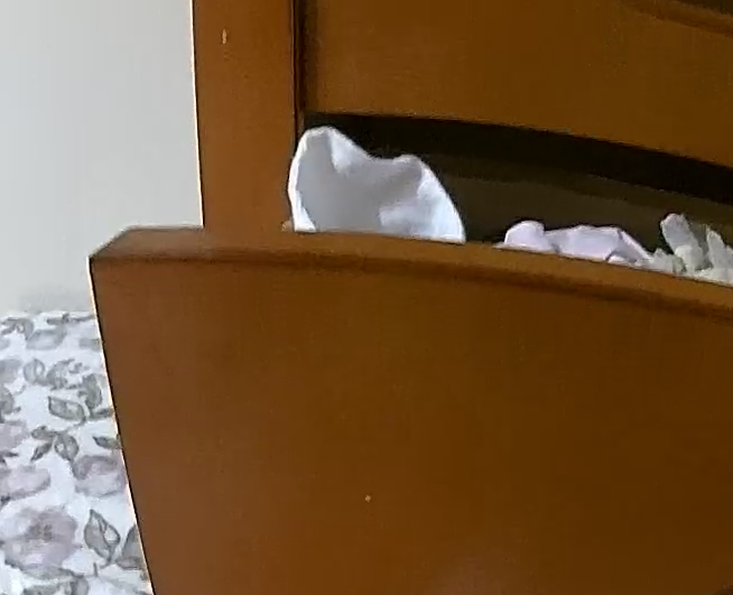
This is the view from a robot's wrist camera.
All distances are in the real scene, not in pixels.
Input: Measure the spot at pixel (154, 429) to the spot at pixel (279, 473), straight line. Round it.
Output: 3 cm
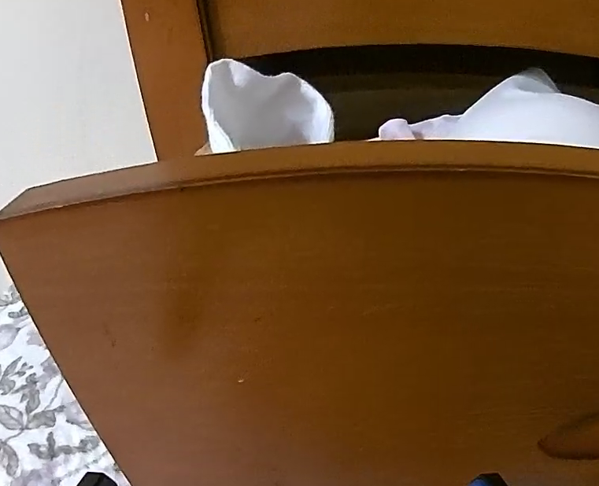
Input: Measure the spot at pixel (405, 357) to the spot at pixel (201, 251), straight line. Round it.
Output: 5 cm
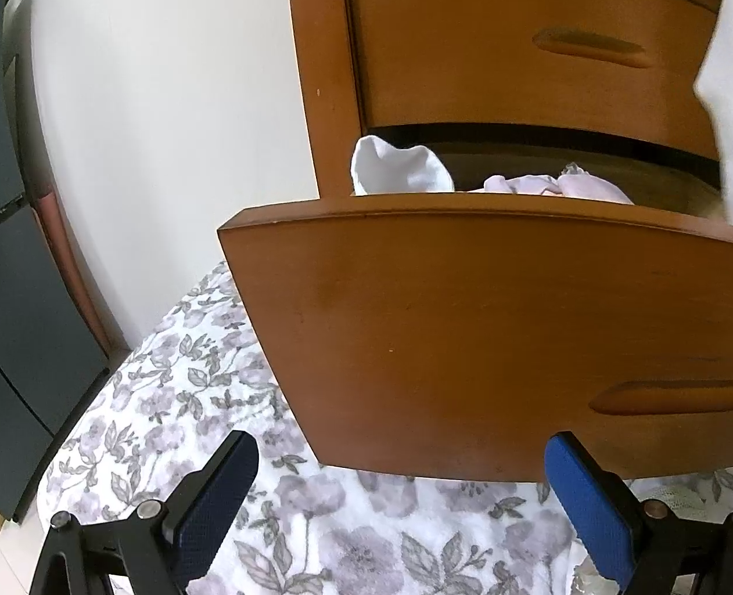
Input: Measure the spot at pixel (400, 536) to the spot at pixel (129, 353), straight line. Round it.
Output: 153 cm
